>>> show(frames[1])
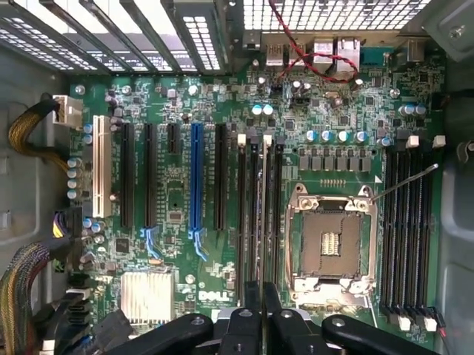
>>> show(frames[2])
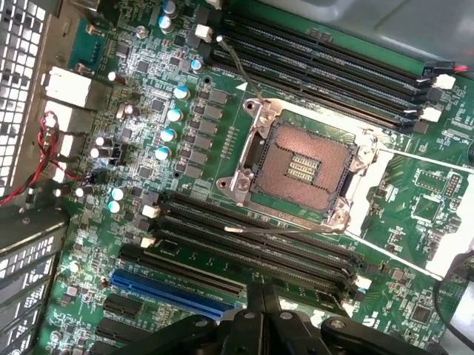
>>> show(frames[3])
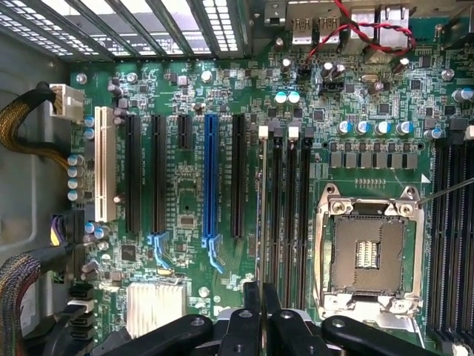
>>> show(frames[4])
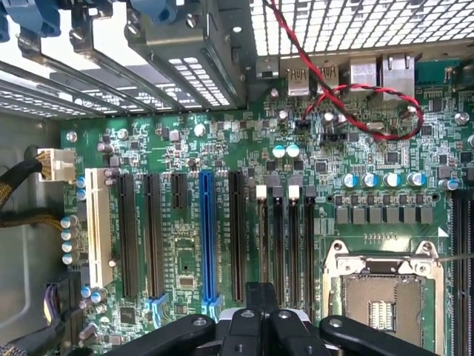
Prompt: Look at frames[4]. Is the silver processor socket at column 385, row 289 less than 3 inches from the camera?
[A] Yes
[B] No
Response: B

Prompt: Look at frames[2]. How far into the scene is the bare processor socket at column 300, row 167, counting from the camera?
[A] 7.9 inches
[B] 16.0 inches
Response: A

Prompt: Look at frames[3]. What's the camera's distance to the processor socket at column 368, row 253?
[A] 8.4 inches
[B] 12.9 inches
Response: A

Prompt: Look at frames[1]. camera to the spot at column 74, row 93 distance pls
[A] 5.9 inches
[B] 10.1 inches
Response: B

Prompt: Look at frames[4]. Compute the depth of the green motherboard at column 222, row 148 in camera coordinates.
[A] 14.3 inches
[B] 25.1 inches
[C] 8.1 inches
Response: C

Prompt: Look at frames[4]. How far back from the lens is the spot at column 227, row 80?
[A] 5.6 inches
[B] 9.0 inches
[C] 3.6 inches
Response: A

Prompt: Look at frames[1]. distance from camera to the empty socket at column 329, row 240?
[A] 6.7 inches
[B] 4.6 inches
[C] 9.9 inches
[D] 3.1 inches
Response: C

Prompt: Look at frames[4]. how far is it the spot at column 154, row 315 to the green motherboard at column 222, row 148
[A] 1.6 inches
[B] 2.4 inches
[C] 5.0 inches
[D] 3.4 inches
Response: C

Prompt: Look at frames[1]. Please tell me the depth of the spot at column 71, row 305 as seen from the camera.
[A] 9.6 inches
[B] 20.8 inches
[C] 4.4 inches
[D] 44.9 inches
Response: A

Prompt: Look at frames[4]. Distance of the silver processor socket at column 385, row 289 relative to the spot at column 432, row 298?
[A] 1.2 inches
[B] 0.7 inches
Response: A

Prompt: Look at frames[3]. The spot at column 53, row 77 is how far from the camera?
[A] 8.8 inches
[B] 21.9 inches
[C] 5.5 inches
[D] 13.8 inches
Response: A

